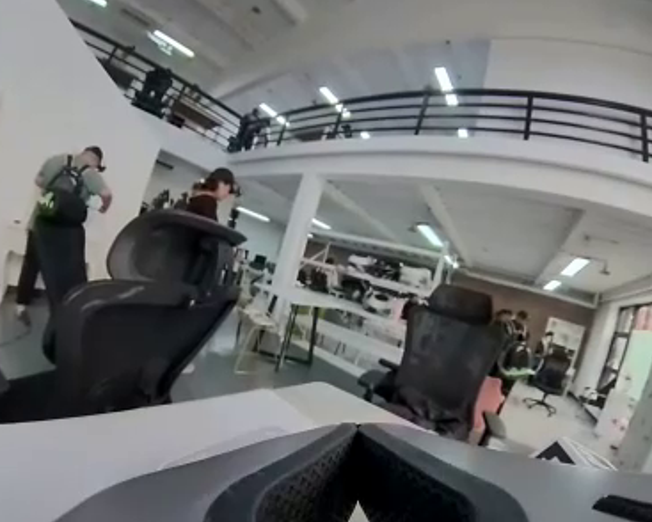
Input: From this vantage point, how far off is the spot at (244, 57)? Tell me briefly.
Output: Maybe 574 cm.
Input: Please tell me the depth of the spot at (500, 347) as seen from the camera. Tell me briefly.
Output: Around 109 cm.
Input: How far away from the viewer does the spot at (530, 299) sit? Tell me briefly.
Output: Maybe 523 cm.
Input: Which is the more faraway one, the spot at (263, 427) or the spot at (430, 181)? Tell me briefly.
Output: The spot at (430, 181) lies farther out.
